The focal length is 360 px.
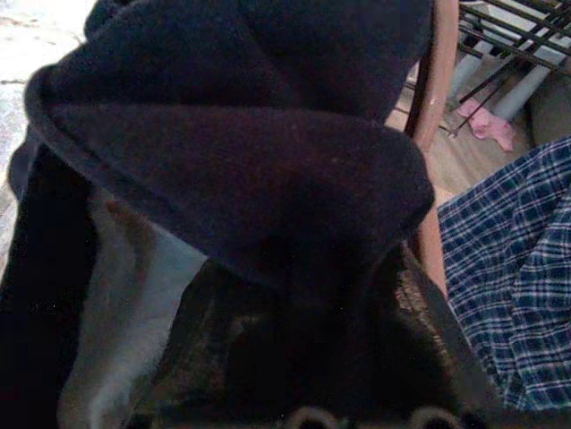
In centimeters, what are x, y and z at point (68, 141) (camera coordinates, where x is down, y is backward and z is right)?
(-1.2, -6.0, -3.6)

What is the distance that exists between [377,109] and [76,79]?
55mm

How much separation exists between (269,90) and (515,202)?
44.8 centimetres

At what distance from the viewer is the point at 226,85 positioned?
0.207ft

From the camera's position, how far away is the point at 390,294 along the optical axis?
2.32 inches

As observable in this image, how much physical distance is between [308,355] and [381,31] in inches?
2.40

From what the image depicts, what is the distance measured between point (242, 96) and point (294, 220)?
0.024 metres

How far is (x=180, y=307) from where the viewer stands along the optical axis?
0.206 ft

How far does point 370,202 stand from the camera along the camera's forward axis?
0.193ft

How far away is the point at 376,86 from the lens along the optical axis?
0.071 meters

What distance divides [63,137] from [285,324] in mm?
48

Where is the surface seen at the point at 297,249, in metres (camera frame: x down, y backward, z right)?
(0.006, -0.060, 0.002)

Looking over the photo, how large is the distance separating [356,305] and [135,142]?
0.044 meters

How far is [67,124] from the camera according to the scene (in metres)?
0.060

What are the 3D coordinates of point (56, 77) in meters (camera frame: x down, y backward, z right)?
(-0.023, -0.062, -0.039)

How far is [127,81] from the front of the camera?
0.061 meters

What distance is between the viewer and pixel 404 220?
63mm

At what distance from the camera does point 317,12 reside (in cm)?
6.4
